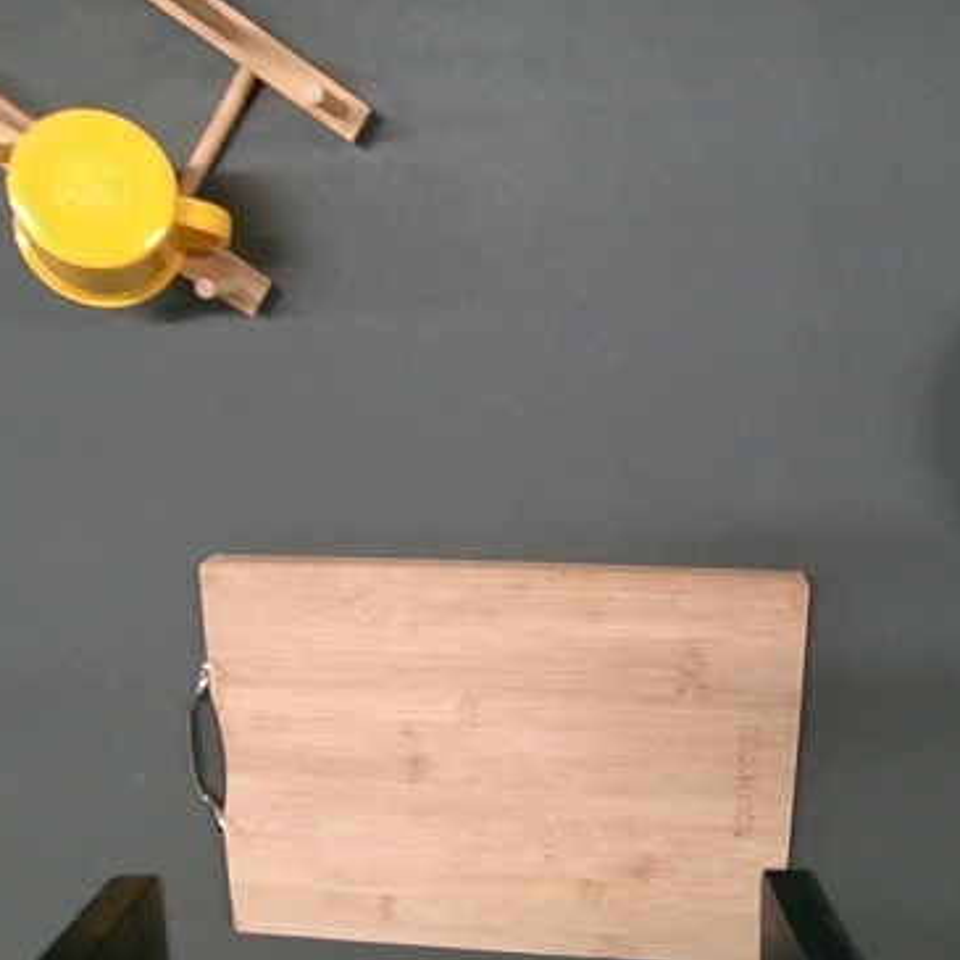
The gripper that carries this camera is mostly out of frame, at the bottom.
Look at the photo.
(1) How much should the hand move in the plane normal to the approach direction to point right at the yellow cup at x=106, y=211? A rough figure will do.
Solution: 17 centimetres to the left and 18 centimetres up
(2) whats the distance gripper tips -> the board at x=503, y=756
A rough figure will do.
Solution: 41 centimetres
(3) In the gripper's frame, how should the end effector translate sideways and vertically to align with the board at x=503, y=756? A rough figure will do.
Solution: 1 centimetre to the left and 9 centimetres down
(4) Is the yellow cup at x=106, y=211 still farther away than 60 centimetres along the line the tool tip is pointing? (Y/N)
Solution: N
